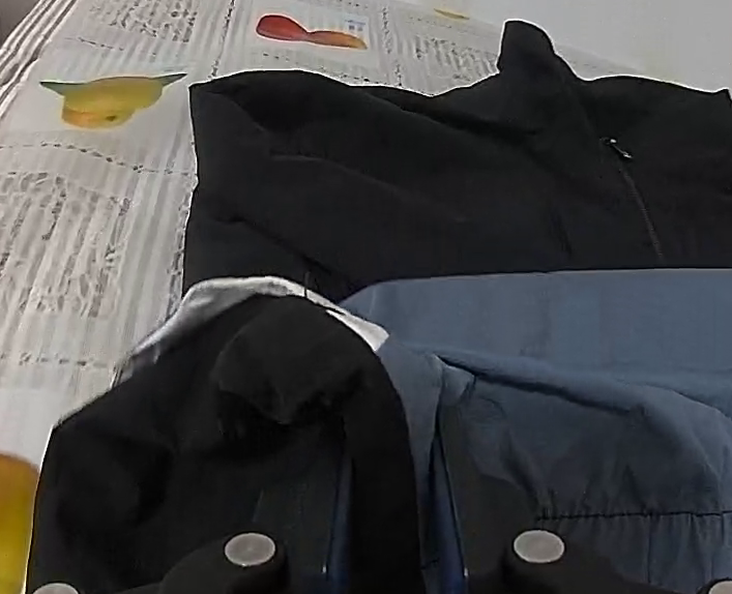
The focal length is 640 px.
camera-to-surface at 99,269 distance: 242 mm
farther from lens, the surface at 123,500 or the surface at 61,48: the surface at 61,48
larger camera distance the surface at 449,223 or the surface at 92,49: the surface at 92,49
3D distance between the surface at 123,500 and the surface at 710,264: 337 mm
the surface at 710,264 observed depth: 340 mm
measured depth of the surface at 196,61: 357 mm
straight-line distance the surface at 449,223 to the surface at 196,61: 191 mm
